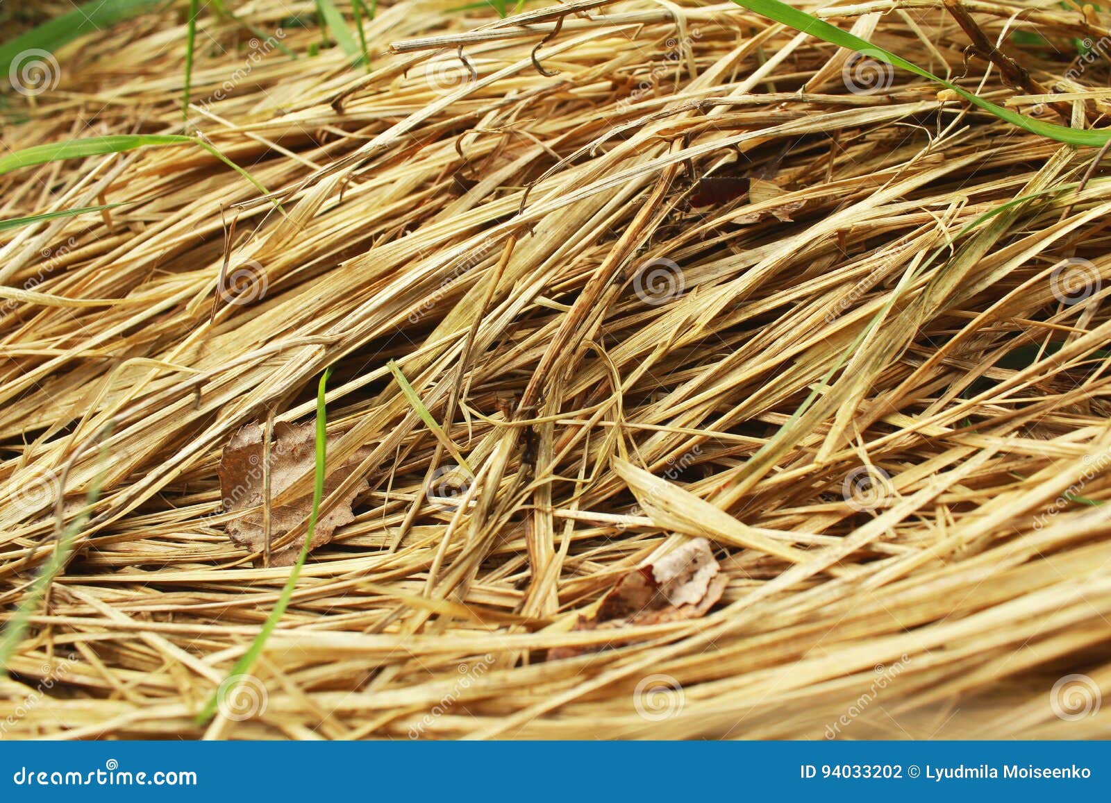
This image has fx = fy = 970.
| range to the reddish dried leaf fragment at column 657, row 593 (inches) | 8.4 |
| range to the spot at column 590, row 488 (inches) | 9.2 |
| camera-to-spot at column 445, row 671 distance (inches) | 8.1 |
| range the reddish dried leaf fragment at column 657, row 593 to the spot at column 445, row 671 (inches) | 1.9 |
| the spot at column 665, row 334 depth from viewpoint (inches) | 9.7 |
